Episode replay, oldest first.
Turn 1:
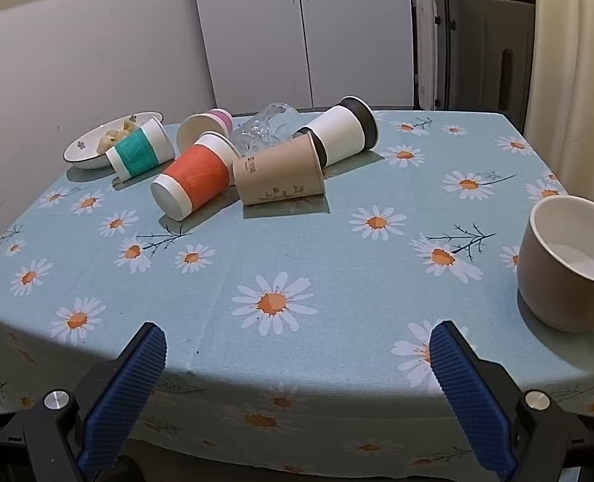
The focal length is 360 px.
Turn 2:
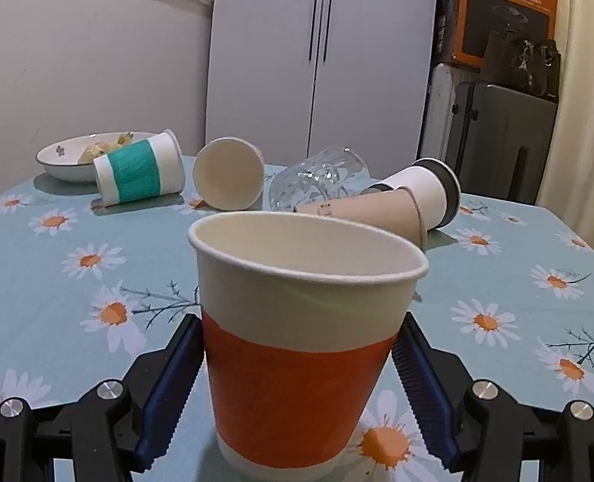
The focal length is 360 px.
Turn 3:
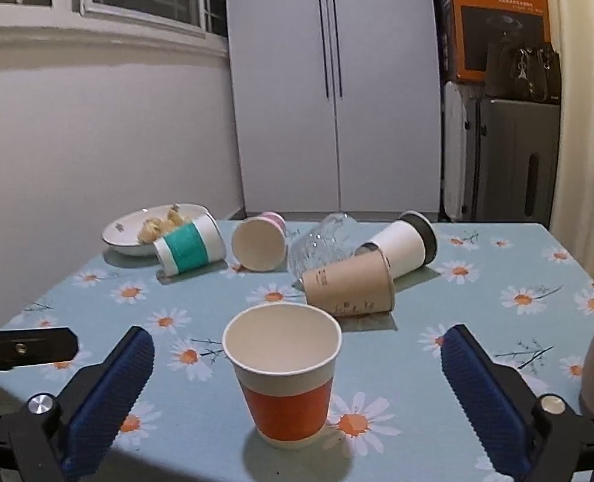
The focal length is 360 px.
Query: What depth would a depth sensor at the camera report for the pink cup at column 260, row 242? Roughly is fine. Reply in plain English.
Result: The depth is 48 cm.
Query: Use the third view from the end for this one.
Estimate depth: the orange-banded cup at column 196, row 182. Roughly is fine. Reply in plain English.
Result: Roughly 37 cm.
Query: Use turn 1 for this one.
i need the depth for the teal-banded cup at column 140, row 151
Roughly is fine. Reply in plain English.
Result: About 47 cm from the camera.
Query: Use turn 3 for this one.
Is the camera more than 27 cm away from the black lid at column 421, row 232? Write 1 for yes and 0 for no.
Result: 1
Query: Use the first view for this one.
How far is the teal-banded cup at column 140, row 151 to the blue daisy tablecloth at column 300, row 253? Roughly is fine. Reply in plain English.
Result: I get 30 cm.
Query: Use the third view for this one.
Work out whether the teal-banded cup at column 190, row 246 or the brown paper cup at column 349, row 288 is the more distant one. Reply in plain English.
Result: I'd go with the teal-banded cup.
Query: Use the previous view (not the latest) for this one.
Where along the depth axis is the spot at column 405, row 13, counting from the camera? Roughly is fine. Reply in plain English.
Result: Looks like 128 cm.
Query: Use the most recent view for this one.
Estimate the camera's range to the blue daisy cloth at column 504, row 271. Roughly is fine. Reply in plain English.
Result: 43 cm.
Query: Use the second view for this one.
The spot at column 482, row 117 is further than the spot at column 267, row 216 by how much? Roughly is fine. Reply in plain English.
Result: My estimate is 86 cm.
